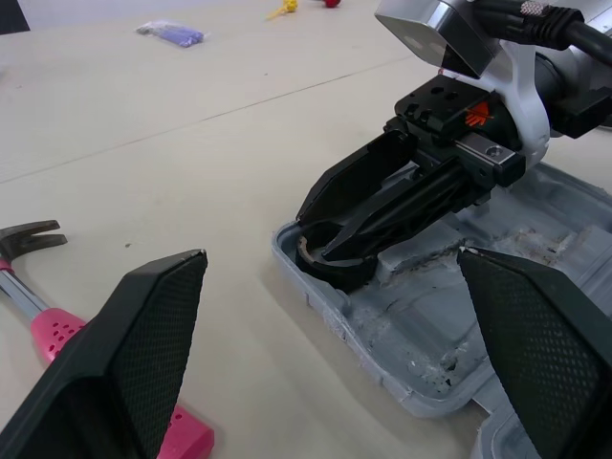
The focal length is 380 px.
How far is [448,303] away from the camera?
7.14 inches

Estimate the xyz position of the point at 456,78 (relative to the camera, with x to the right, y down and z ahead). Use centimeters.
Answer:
(7.4, -7.3, 17.9)

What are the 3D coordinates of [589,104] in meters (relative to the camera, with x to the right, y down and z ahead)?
(0.130, -0.057, 0.168)

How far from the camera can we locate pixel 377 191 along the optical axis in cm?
20.7

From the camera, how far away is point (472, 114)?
165mm

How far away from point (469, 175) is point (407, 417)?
10.5 centimetres

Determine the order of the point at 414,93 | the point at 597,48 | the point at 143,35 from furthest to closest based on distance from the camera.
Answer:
the point at 143,35 → the point at 414,93 → the point at 597,48

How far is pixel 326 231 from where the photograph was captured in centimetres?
20.3

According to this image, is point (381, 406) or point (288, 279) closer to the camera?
point (381, 406)

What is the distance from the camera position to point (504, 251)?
20.9 centimetres

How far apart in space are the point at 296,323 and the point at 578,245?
0.166 metres

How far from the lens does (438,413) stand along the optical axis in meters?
0.139

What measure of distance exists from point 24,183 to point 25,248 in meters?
0.074

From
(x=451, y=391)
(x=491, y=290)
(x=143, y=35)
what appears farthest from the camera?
(x=143, y=35)

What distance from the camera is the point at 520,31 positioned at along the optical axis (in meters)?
0.127

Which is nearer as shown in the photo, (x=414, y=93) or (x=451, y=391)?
(x=451, y=391)

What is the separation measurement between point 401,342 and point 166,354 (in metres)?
0.117

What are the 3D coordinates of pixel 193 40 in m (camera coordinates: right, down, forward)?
(-0.147, -0.253, 0.501)

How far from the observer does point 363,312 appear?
0.592 ft

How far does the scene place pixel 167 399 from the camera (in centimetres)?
7.6

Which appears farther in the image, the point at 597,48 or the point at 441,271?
the point at 441,271

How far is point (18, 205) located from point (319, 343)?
0.698ft

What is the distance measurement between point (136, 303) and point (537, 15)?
14.5 centimetres
